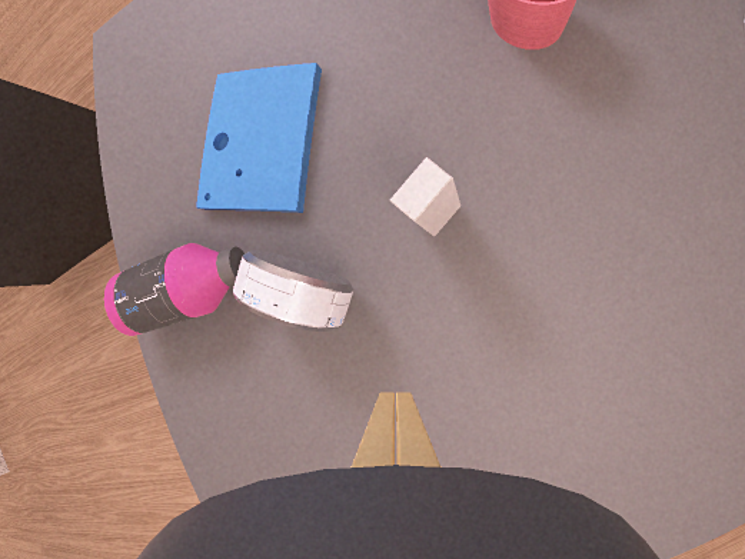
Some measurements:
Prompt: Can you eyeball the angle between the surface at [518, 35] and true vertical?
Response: 4 degrees

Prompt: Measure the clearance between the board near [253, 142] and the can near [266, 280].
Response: 1.5 inches

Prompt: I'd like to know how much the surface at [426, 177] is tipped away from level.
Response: 0 degrees

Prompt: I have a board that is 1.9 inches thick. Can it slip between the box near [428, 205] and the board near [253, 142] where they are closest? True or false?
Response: true

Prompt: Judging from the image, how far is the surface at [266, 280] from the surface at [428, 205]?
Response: 4.5 inches

